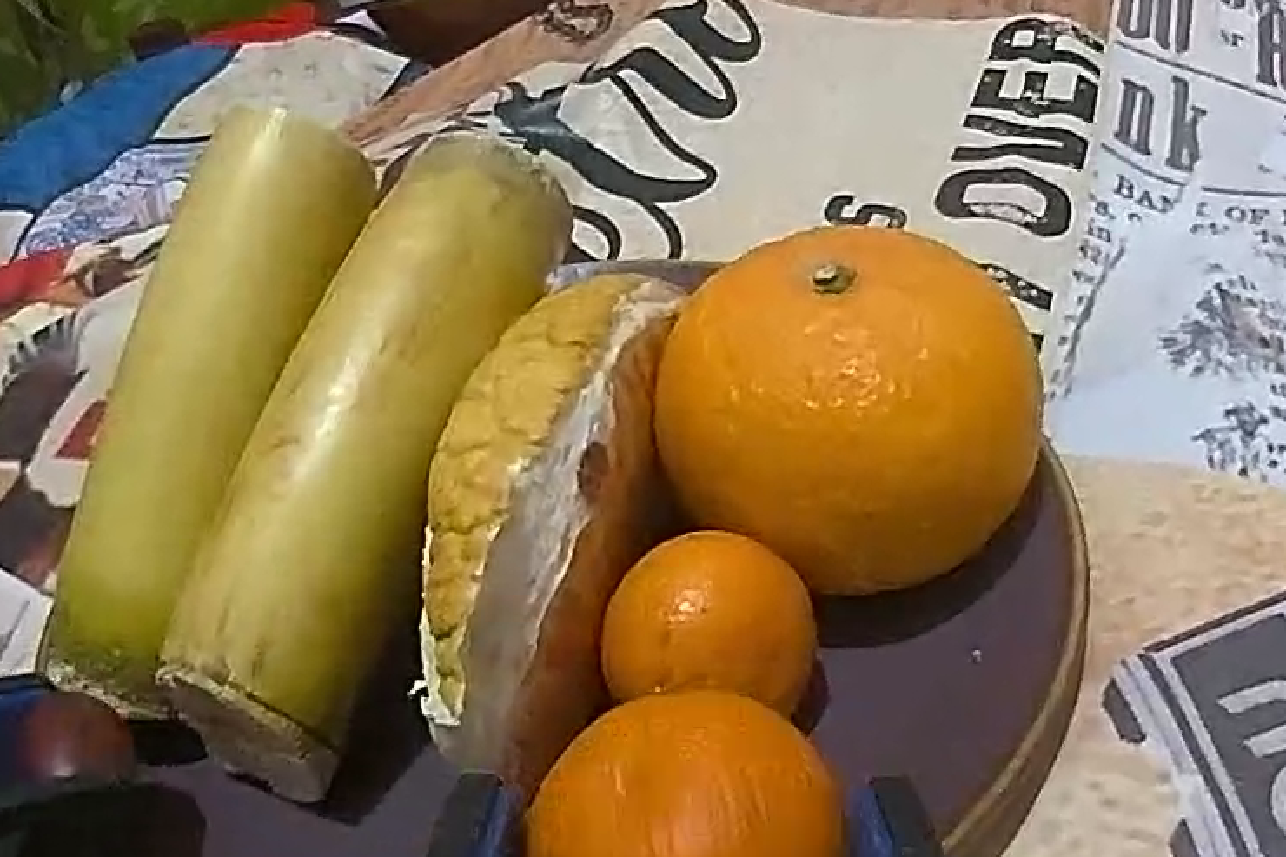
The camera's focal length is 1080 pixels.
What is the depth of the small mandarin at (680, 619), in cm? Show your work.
Real size ≈ 3.2 cm
Edges: (603, 615), (816, 627)
Size in the image = √((816 − 603)² + (627 − 615)²) = 213 px
Depth = focal length × real size ÷ size in the image = 1080 × 3.2 ÷ 213 = 16.2 cm
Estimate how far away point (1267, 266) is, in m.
0.263
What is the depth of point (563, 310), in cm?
16.9
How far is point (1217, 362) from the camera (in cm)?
22.6
